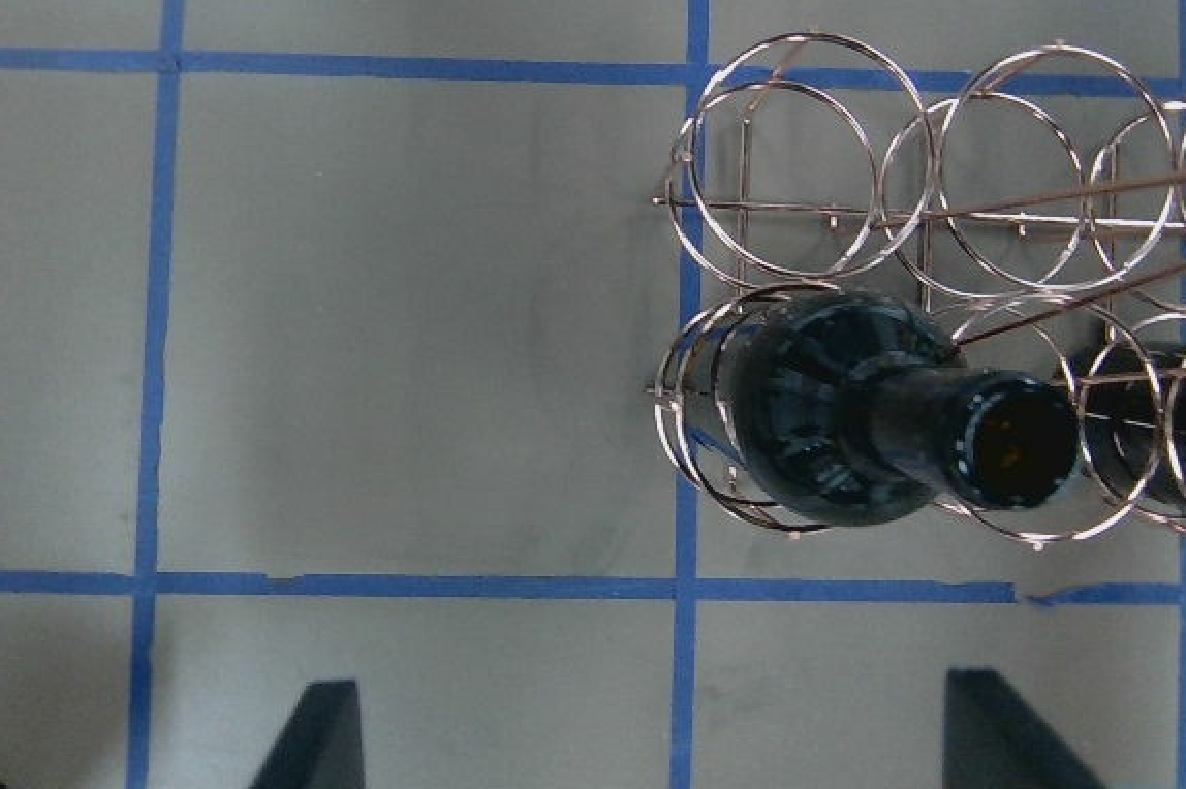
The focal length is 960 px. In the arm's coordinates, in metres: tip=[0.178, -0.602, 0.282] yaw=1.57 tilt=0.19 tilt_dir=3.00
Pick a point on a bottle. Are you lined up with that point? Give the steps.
Bottle: pixel (839, 395)
Going straight down, the gripper lands at: (589, 526)
Gap right in the image ≈ 0.061 m
Gap up in the image ≈ 0.052 m
Image right, in the arm's axes = (cos(yaw), sin(yaw)) = (cos(1.57), sin(1.57)) = (0.001, 1.000)
Image up, in the arm's axes = (-sin(yaw), cos(yaw)) = (-1.000, 0.001)
Move = gap right × image right + gap up × image up = 0.061 × (0.001, 1.000) + 0.052 × (-1.000, 0.001) = (-0.052, 0.061) m
Goal = tip + move = (0.178, -0.602) + (-0.052, 0.061) = (0.126, -0.541) m
Length of the move = √((-0.052)² + 0.061²) = 0.080 m
Lined up (within 0.02 m)? 0.080 ≥ 0.02, so no
